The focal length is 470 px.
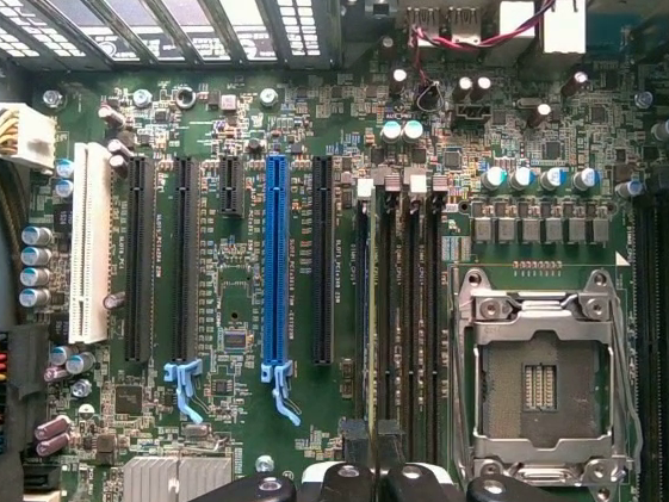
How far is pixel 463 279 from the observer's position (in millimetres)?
208

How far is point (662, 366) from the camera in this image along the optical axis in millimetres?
201

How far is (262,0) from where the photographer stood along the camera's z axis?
0.161 meters

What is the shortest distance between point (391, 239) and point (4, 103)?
18.3cm

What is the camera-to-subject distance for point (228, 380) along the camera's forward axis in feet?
0.689

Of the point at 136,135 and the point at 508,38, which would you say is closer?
the point at 508,38

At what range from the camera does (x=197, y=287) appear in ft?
0.696

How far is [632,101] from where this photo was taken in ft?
0.688

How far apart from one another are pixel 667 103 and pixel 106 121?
25.4 cm

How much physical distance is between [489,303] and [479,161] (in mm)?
64

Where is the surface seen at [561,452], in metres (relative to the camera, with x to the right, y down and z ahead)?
(0.098, 0.087, 0.198)

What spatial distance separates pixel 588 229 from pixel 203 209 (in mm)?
173

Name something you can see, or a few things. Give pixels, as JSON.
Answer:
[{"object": "ram", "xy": [372, 321]}]

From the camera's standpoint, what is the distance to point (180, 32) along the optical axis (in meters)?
0.188

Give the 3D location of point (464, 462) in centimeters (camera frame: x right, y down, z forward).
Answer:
(5.7, 9.2, 20.1)

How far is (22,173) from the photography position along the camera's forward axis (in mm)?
212

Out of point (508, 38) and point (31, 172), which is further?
point (31, 172)
